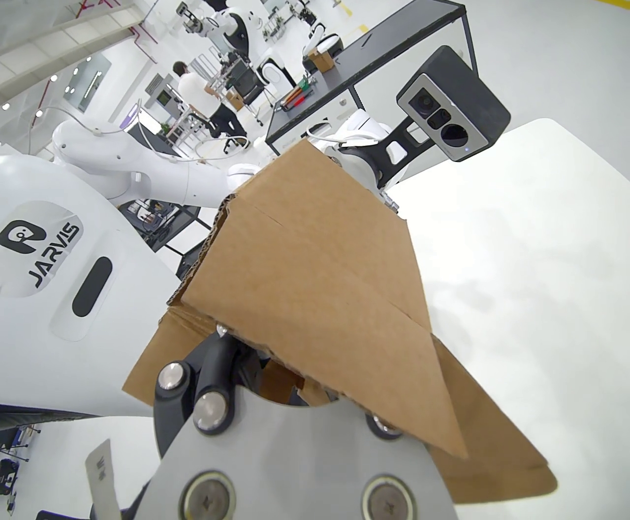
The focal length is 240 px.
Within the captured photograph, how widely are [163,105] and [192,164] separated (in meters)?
6.136

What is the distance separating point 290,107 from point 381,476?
44.19 inches

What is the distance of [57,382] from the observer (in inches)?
8.02

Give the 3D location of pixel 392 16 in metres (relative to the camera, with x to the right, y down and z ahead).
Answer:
(0.336, -0.932, 0.890)

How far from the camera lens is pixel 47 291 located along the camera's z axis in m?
0.198

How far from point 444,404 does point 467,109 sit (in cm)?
16.1

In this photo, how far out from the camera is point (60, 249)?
0.215m

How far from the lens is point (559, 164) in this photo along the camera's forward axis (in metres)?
0.462

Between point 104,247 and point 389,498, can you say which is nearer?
point 389,498

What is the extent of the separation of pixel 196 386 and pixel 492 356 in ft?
1.584

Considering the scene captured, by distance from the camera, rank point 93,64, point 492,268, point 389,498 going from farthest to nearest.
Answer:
1. point 93,64
2. point 492,268
3. point 389,498

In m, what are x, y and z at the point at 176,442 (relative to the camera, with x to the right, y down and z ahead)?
(-0.030, 0.044, 0.051)

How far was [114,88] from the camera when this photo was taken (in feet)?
15.900

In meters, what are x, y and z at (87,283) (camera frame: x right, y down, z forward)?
(-0.235, 0.037, 0.241)

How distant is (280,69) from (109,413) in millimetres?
2504

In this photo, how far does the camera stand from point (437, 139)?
0.547 feet

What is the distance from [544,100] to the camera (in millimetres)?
1262

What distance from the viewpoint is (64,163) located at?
0.332m

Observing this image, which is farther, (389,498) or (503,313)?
(503,313)

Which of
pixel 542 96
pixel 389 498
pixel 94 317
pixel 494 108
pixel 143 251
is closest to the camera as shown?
pixel 389 498

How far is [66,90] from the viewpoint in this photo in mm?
4426

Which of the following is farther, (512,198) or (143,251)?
(512,198)

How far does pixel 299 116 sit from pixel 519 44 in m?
2.118
